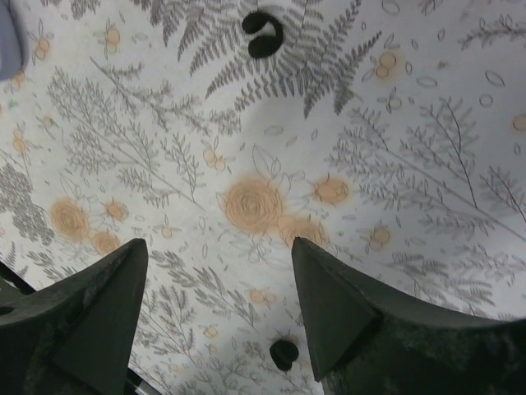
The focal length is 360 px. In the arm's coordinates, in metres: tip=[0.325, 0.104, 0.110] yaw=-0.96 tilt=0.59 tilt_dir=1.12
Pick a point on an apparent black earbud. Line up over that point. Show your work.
Apparent black earbud: at (262, 47)
Where the gripper would land: (269, 173)
Error right in the picture ≈ -0.005 m
Error up in the picture ≈ 0.079 m
Picture right, in the arm's axes = (cos(yaw), sin(yaw)) = (cos(-0.96), sin(-0.96)) = (0.574, -0.819)
Picture up, in the arm's axes = (-sin(yaw), cos(yaw)) = (0.819, 0.574)
Move = error right × picture right + error up × picture up = -0.005 × (0.574, -0.819) + 0.079 × (0.819, 0.574) = (0.062, 0.049) m
Goal = tip + move = (0.325, 0.104) + (0.062, 0.049) = (0.387, 0.153) m
Length of the move = √(0.062² + 0.049²) = 0.079 m
Lined up before moving (within 0.02 m)? 0.079 ≥ 0.02, so no
